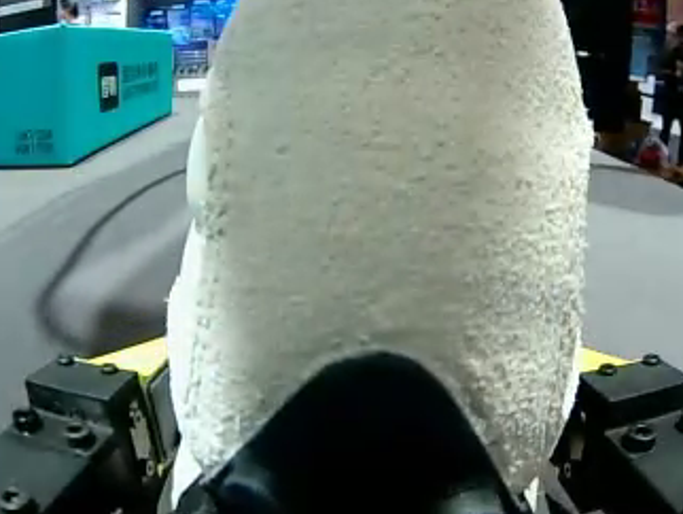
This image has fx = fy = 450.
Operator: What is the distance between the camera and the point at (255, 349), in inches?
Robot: 2.7 in
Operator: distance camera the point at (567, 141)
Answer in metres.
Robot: 0.067 m
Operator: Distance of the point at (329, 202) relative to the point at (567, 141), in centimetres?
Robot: 4.1 cm
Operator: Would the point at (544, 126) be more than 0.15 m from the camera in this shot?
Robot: No
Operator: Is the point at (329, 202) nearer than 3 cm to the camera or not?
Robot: No
